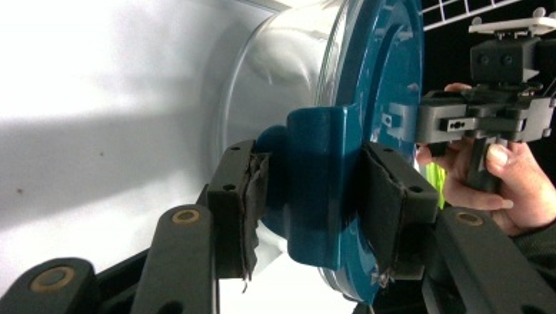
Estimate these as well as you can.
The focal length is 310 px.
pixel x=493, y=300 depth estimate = 5 cm
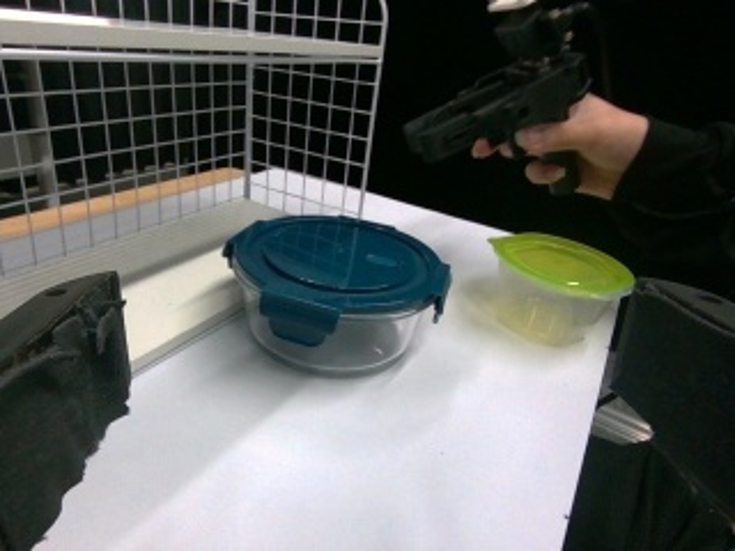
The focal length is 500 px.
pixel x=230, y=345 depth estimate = 35 cm
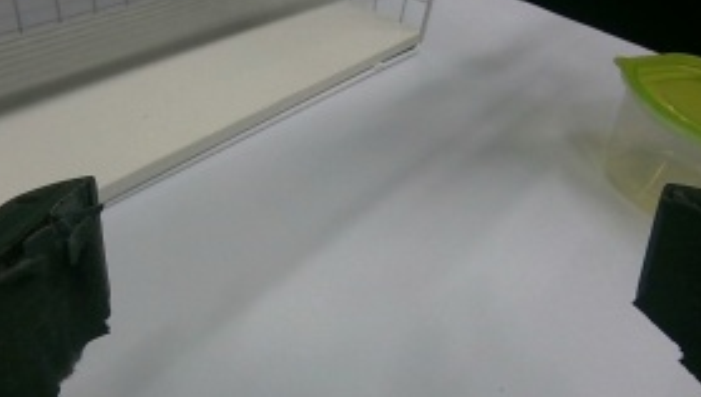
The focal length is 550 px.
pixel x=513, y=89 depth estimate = 40 cm
